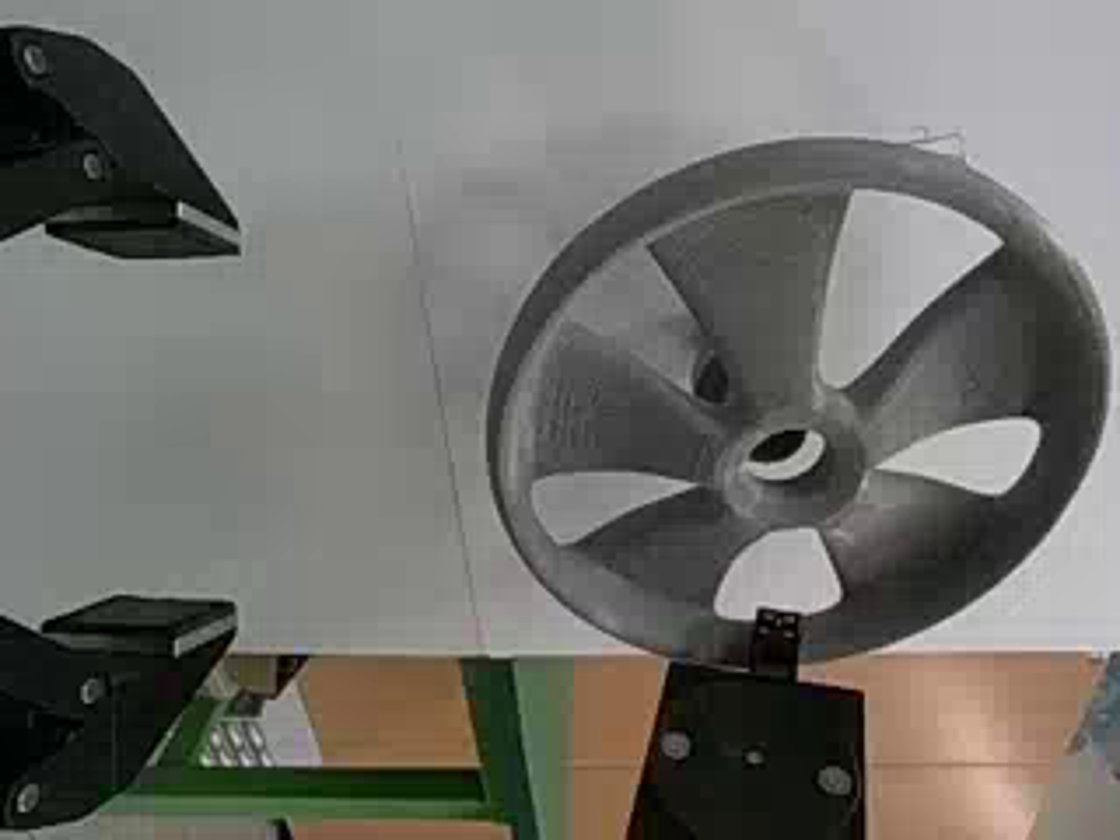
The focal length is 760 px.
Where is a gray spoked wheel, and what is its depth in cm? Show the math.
Pixel: (995, 358)
Opposite edges: (497, 502), (1095, 302)
Size in pixels = sqrt((1095 - 497)**2 + (502 - 302)**2) = 631 px
Actual size ~ 27.3 cm
Distance from the camera = focal length * actual size / size in pixels = 760 * 27.3 / 631 = 32.9 cm
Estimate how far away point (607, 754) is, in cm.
130.9
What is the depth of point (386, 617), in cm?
62.5
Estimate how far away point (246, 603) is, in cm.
62.6
